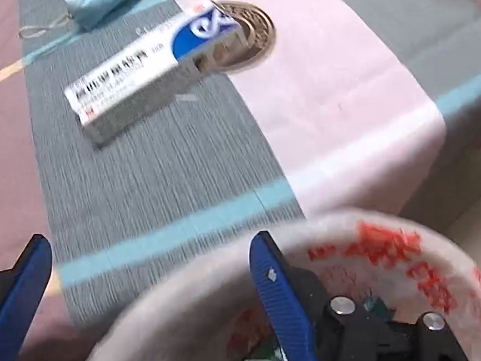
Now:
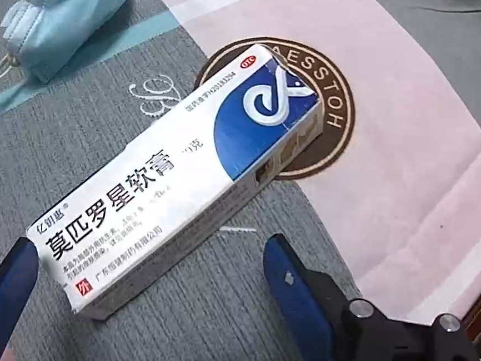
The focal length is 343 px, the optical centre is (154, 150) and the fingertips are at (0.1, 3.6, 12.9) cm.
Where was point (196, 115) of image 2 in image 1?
[164, 34]
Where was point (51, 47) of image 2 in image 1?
[92, 7]
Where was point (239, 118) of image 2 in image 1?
[188, 34]
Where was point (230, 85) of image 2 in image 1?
[185, 19]
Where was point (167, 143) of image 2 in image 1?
[145, 46]
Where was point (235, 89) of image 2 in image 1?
[188, 21]
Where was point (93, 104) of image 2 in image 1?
[114, 38]
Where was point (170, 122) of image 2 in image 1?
[148, 37]
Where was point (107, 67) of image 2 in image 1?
[125, 20]
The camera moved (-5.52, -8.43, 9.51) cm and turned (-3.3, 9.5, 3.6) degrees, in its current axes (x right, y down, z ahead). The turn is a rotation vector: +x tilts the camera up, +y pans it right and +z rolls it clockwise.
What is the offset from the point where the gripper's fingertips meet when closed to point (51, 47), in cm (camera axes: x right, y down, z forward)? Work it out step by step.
Same point in image 1: (92, 7)
Lens distortion: too large to triangulate
Estimated depth: about 16.6 cm
Right of the camera: about -5.3 cm
Down from the camera: about -5.3 cm
Offset = (right, down, depth) - fingertips = (-5.3, -5.3, 16.6) - (0.1, 3.6, 12.9) = (-5.4, -8.9, 3.7) cm
Between the fingers? no
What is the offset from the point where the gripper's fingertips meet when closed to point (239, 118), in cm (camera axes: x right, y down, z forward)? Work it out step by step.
Same point in image 1: (188, 34)
Lens distortion: small
Corrected for the turn = (188, 34) rotated by (3.3, -9.5, -3.6) degrees = (123, 11)
Shift in x = 123 - 239 = -116 px
Pixels from centre = 123 - 154 = -31 px
Depth = (focal length * move right - pixels from centre * move ahead) / shift = (343 * (-5.52) - (-31) * 9.51) / (-116) = (-1893.36 - (-294.81)) / (-116) = -1598.55 / (-116) = 13.8 cm
Right of the camera = (x - centre x) * depth / focal length = (239 - 154) * 13.8 / 343 = 3.4 cm
Down from the camera = (y - centre y) * depth / focal length = (118 - 150) * 13.8 / 343 = -1.3 cm
Offset = (right, down, depth) - fingertips = (3.4, -1.3, 13.8) - (0.1, 3.6, 12.9) = (3.3, -4.9, 0.9) cm
Between the fingers? no
